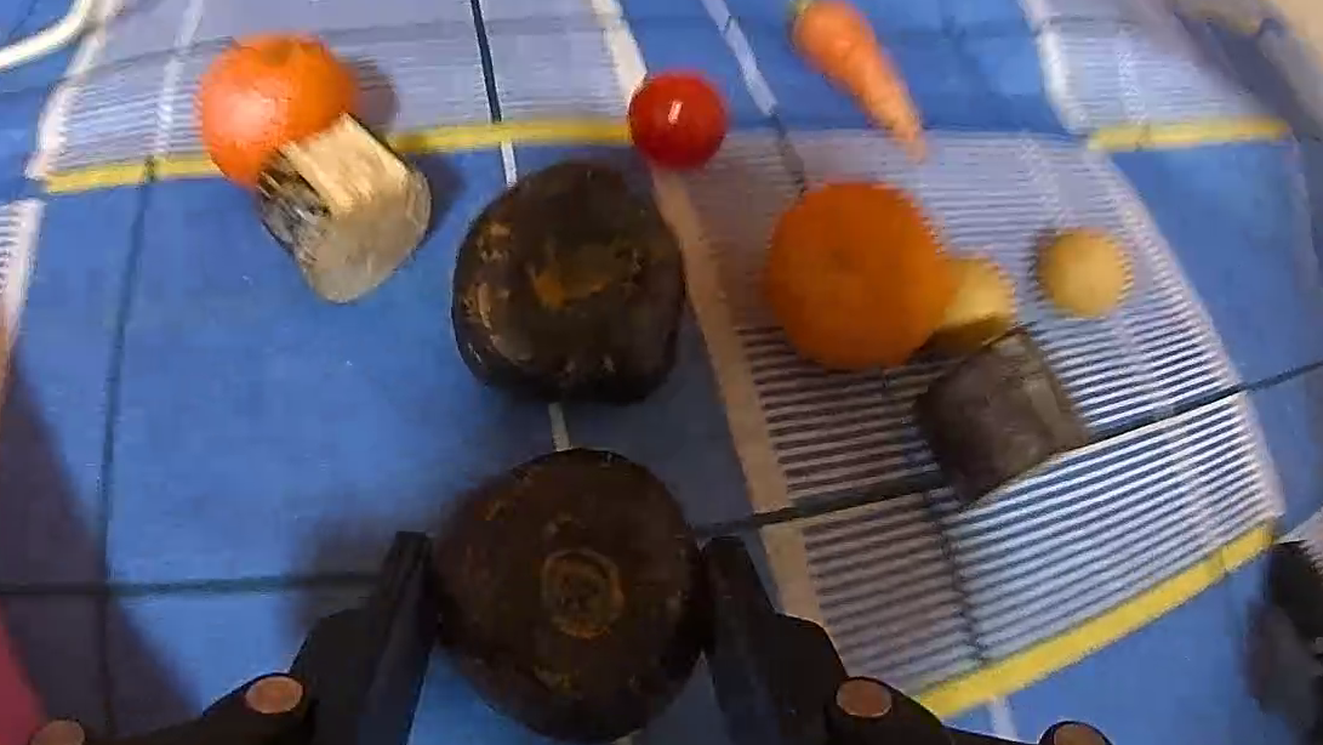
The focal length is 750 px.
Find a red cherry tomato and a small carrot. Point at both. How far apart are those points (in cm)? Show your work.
Red cherry tomato: at (676, 115), depth ≈ 17.4 cm
Small carrot: at (830, 34), depth ≈ 20.5 cm
Gap in the image plane ≈ 6.8 cm
Depth gap = 20.5 - 17.4 = 3.1 cm
Distance = √(gap in the image plane² + depth gap²) = √(6.8² + 3.1²) = 7.5 cm
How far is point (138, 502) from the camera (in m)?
0.131
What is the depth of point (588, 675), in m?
0.097
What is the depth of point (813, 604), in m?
0.135
